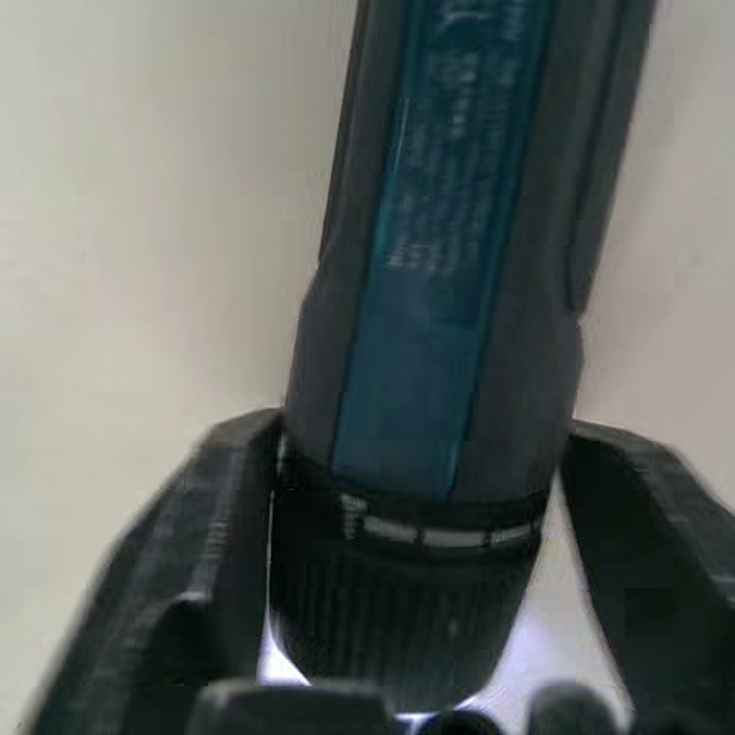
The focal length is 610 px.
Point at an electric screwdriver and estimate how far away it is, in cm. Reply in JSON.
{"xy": [487, 107], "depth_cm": 6.1}
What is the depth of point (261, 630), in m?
0.080
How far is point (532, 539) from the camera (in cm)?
8.0
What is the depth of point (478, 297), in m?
0.065
